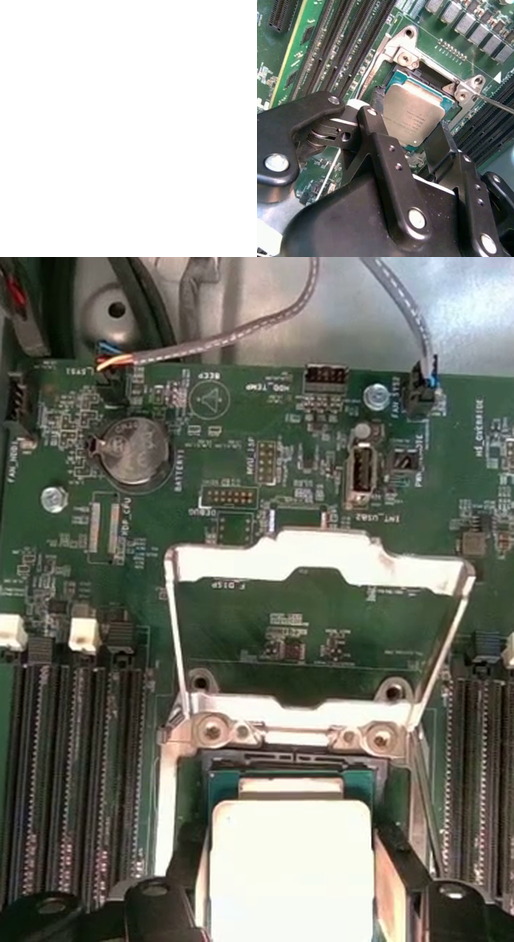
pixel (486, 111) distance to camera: 14.9 cm.
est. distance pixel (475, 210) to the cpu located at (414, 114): 7.9 cm.
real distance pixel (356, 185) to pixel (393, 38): 9.4 cm.
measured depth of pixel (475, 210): 7.8 cm.
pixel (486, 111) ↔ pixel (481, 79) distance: 2.5 cm.
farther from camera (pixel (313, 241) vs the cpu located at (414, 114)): The cpu located at (414, 114).
